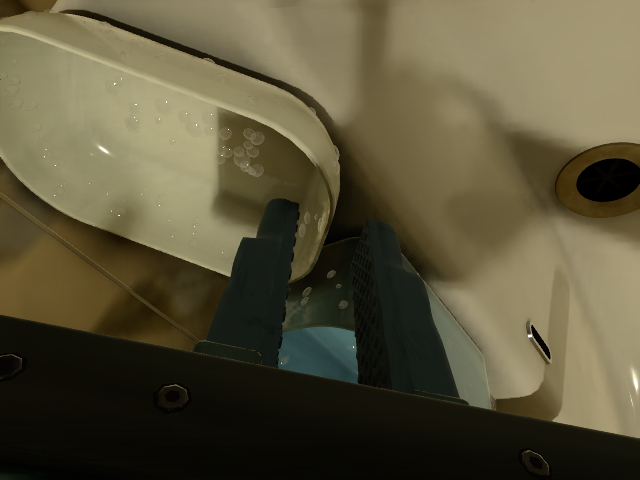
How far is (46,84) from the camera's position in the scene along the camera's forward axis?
0.17 meters

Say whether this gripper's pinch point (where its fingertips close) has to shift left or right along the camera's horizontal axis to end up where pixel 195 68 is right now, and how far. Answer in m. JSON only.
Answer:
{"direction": "left", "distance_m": 0.041}

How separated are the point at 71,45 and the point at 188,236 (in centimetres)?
9.0

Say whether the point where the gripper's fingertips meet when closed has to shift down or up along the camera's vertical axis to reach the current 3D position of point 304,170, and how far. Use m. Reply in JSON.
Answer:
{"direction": "up", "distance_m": 0.027}

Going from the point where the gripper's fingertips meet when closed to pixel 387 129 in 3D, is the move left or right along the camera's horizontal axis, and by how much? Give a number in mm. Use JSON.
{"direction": "right", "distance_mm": 27}

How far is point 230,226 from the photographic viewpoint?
20.2cm

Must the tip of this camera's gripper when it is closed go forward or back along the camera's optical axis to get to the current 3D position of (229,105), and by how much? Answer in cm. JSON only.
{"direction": "back", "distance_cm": 2.5}

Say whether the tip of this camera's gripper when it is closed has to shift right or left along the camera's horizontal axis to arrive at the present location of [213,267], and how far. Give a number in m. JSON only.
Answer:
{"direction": "left", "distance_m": 0.048}

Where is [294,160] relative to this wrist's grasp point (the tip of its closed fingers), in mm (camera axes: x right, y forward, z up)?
(-12, 26, 30)

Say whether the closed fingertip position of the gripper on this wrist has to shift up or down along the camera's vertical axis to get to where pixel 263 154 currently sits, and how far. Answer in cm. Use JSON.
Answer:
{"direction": "up", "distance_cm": 3.3}

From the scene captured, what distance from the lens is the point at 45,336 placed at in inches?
2.37

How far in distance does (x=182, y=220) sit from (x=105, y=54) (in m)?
0.09

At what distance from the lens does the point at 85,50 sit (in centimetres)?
12.8

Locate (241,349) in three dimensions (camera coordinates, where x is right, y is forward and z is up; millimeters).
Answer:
(-14, 79, -20)

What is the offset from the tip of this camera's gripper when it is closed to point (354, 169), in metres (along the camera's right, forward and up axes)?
(0.012, 0.024, 0.027)

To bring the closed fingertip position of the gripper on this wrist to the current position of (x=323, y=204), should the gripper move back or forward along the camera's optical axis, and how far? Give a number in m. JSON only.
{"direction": "forward", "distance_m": 0.022}

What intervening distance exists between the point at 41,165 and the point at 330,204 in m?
0.13

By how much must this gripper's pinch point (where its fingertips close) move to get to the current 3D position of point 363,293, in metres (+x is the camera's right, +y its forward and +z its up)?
(0.010, -0.027, -0.017)

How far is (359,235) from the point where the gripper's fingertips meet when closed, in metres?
0.05

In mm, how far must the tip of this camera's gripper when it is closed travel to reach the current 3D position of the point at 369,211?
43
